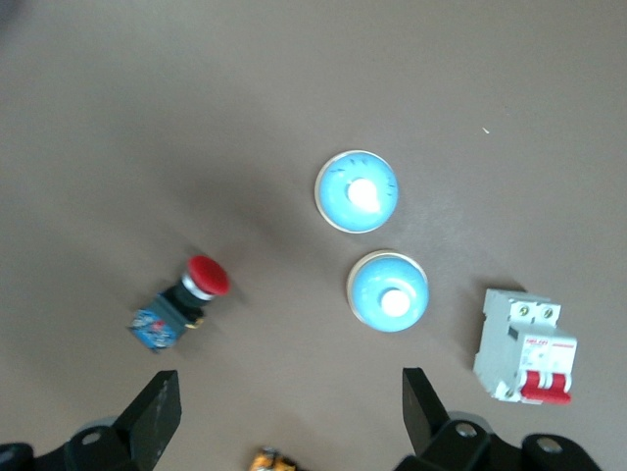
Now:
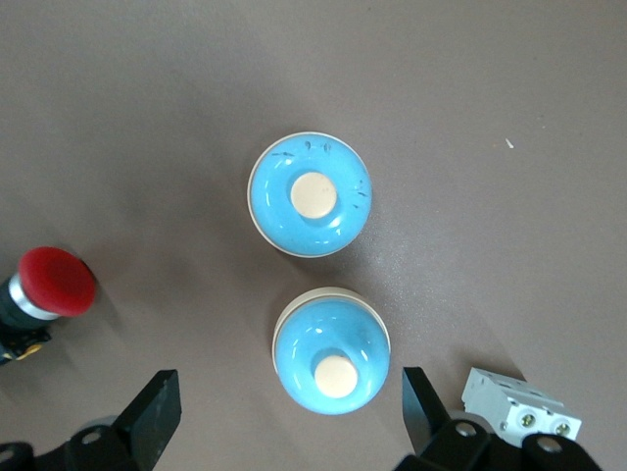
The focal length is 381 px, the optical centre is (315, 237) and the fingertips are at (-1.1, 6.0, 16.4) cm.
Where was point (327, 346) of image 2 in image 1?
[386, 287]
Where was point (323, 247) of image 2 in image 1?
[373, 224]
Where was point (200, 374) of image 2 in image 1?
[302, 322]
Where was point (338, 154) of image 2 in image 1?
[372, 163]
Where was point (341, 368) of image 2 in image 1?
[397, 299]
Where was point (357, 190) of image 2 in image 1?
[388, 184]
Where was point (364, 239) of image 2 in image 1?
[397, 214]
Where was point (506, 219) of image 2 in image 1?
[493, 182]
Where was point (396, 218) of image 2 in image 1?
[416, 196]
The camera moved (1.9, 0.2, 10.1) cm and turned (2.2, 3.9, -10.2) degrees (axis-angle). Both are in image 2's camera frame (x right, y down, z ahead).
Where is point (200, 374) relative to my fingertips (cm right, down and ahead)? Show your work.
In image 1: (302, 322)
Lens distortion: small
Corrected for the turn = (302, 322) rotated by (-2.2, -3.9, 10.2) degrees = (259, 332)
Shift in x = 259 - 200 = 59 px
Pixels from centre = 259 - 315 = -56 px
Depth = (focal length × move right - pixels from centre × move ahead) / shift = (381 × 1.9 - (-56) × 10.1) / 59 = (723.9 - (-565.6)) / 59 = 1289.5 / 59 = 21.9 cm
Right of the camera ≈ -6.7 cm
Down from the camera ≈ 8.0 cm
Offset = (right, down, depth) - fingertips = (-6.7, 8.0, 21.9) - (-1.1, 6.0, 16.4) = (-5.6, 2.0, 5.5) cm
Between the fingers? no
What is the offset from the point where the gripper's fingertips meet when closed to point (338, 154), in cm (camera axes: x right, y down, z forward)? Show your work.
In image 1: (372, 163)
Lens distortion: small
Corrected for the turn = (372, 163) rotated by (-2.2, -3.9, 10.2) degrees = (356, 187)
Shift in y = 187 - 154 = 33 px
Pixels from centre = 187 - 237 = -50 px
Depth = (focal length × move down - pixels from centre × move ahead) / shift = (381 × 0.2 - (-50) × 10.1) / 33 = (76.2 - (-505)) / 33 = 581.2 / 33 = 17.6 cm
Right of the camera = (x - centre x) × depth / focal length = (338 - 315) × 17.6 / 381 = 1.1 cm
Down from the camera = (y - centre y) × depth / focal length = (154 - 237) × 17.6 / 381 = -3.8 cm
Offset = (right, down, depth) - fingertips = (1.1, -3.8, 17.6) - (-1.1, 6.0, 16.4) = (2.2, -9.8, 1.2) cm
Between the fingers? no
